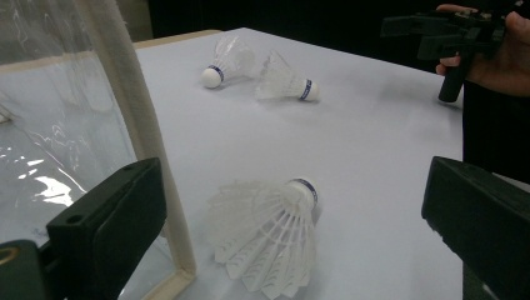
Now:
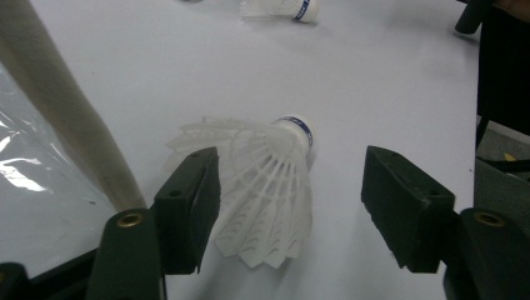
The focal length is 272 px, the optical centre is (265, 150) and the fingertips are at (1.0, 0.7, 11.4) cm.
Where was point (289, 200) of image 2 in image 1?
[300, 245]
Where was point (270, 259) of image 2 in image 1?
[286, 291]
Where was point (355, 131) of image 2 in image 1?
[354, 188]
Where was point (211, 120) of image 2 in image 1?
[240, 182]
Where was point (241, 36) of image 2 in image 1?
[257, 115]
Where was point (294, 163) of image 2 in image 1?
[303, 216]
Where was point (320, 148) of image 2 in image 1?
[325, 203]
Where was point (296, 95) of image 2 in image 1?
[304, 160]
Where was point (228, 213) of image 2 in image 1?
[250, 257]
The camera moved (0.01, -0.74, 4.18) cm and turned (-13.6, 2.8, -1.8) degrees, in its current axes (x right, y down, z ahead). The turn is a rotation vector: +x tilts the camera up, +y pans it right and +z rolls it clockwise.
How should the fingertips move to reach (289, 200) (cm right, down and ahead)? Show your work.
In image 1: (300, 245)
Lens distortion: small
With the camera's turn undone = (300, 245) rotated by (13.6, -2.8, 1.8) degrees = (283, 177)
Disparity in y = 177 - 200 = -23 px
Pixels from centre = 177 - 150 = 27 px
Depth = (focal length * move down - pixels from centre * move ahead) / disparity = (272 * (-0.74) - 27 * 4.18) / (-23) = (-201.28 - 112.86) / (-23) = -314.14 / (-23) = 13.7 cm
Right of the camera = (x - centre x) * depth / focal length = (289 - 265) * 13.7 / 272 = 1.2 cm
Down from the camera = (y - centre y) * depth / focal length = (200 - 150) * 13.7 / 272 = 2.5 cm
From the fingertips = (right, down, depth) - fingertips = (1.2, 2.5, 13.7) - (1.0, 0.7, 11.4) = (0.2, 1.8, 2.3) cm
Would the fingertips close on that exact spot? no
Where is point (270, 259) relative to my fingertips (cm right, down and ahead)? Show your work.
In image 1: (286, 291)
Lens distortion: small
With the camera's turn undone = (286, 291) rotated by (13.6, -2.8, 1.8) degrees = (268, 217)
Disparity in y = 217 - 259 = -42 px
Pixels from centre = 217 - 150 = 67 px
Depth = (focal length * move down - pixels from centre * move ahead) / disparity = (272 * (-0.74) - 67 * 4.18) / (-42) = (-201.28 - 280.06) / (-42) = -481.34 / (-42) = 11.5 cm
Right of the camera = (x - centre x) * depth / focal length = (270 - 265) * 11.5 / 272 = 0.2 cm
Down from the camera = (y - centre y) * depth / focal length = (259 - 150) * 11.5 / 272 = 4.6 cm
From the fingertips = (right, down, depth) - fingertips = (0.2, 4.6, 11.5) - (1.0, 0.7, 11.4) = (-0.8, 3.9, 0.1) cm
Would the fingertips close on that exact spot? no
